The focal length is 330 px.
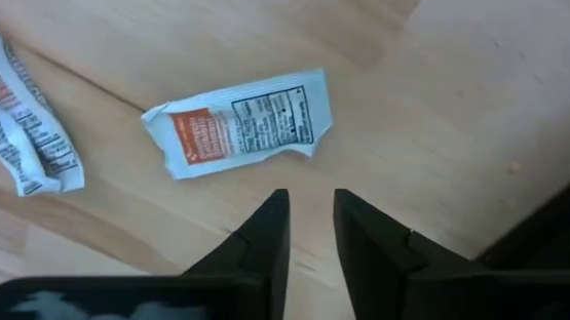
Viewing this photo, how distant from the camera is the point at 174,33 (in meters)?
0.103

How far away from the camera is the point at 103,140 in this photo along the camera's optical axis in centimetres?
12.6

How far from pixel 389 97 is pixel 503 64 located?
34mm

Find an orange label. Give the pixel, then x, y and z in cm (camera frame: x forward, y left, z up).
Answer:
(198, 136), at (12.1, 3.1, 0.8)

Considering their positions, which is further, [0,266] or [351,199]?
[0,266]

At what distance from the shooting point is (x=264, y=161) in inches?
4.88

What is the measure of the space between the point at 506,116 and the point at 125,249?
0.537ft

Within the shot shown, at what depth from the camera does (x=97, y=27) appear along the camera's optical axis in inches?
4.10

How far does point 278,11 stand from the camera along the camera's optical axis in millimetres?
97

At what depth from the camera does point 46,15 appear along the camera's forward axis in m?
0.104

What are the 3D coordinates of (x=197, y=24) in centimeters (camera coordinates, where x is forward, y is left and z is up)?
(10.1, 2.7, 4.1)

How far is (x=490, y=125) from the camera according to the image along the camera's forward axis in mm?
108

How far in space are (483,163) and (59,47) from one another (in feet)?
0.488

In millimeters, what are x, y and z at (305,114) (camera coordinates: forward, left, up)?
(112, -7, 15)

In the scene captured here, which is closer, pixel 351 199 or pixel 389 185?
pixel 351 199

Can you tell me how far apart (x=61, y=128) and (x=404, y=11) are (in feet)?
0.397

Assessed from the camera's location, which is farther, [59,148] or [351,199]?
[59,148]

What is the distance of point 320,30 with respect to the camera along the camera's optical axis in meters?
0.098
